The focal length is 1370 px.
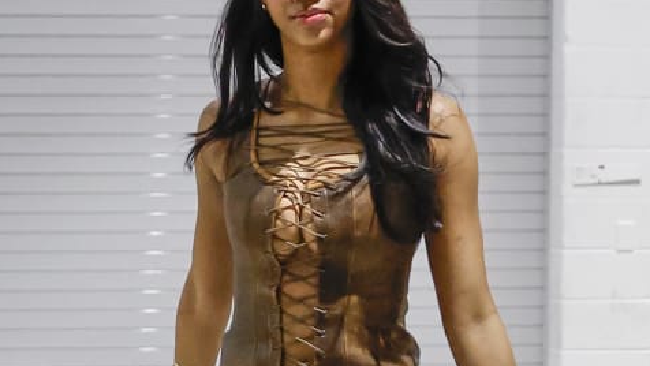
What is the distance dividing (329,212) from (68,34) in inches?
108

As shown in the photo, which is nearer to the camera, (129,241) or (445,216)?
(445,216)

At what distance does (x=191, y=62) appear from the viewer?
4687 mm

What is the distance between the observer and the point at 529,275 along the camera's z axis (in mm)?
4764

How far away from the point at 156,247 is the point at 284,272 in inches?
103

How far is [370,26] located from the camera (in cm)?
212

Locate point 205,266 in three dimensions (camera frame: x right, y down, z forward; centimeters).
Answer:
(-20, 14, 230)

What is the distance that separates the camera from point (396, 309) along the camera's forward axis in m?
2.15

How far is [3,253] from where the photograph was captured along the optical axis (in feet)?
15.3

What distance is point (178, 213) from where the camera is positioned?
4701mm

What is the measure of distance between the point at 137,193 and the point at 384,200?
269cm

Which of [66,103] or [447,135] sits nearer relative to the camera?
[447,135]

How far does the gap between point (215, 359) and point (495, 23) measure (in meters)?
2.64

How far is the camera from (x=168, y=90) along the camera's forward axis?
15.4 feet

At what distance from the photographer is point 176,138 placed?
469cm

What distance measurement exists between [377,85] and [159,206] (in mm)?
2605

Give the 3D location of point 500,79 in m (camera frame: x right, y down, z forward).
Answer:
(0.61, -0.36, 4.74)

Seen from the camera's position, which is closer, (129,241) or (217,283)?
(217,283)

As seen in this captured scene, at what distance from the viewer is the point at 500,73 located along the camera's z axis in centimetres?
473

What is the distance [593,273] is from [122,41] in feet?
5.82

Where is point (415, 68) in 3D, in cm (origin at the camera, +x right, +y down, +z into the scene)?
(14, -18, 217)
